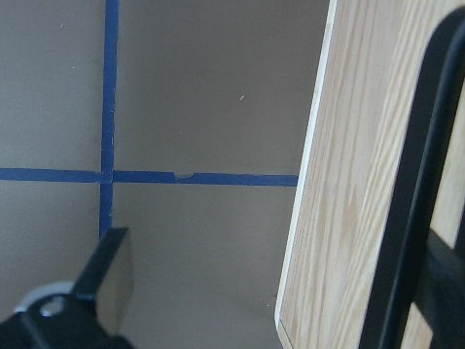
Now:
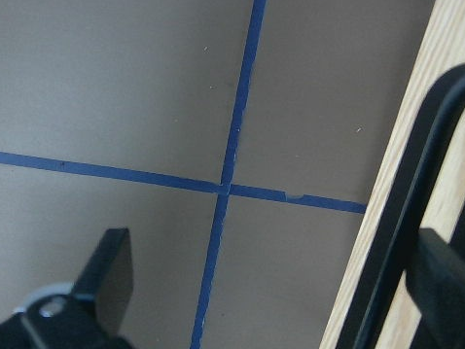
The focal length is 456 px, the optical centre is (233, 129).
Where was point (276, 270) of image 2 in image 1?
[178, 257]
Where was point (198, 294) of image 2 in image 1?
hidden
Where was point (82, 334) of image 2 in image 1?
on the gripper
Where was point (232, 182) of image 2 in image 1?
[113, 168]
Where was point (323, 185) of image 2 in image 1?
[214, 160]
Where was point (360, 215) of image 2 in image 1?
[259, 188]
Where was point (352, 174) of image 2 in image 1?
[243, 145]
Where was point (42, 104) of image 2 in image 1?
out of view
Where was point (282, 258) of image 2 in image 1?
[182, 243]
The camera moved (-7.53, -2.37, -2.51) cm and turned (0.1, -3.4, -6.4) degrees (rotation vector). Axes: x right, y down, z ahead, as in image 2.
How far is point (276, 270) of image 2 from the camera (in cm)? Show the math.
Same point in image 1: (178, 257)
Lens distortion: small
Without the rotation = (178, 257) rotated by (-0.1, 3.4, 6.4) degrees = (191, 252)
Shift in x = 191 - 276 = -85 px
Pixels from centre = 191 - 233 = -42 px
Depth = (focal length * move right - pixels from centre * move ahead) / shift = (456 * (-7.53) - (-42) * (-2.51)) / (-85) = (-3433.68 - 105.42) / (-85) = -3539.1 / (-85) = 41.6 cm
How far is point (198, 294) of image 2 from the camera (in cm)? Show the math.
Same point in image 1: hidden, so can't triangulate
Depth by eye: about 41.5 cm
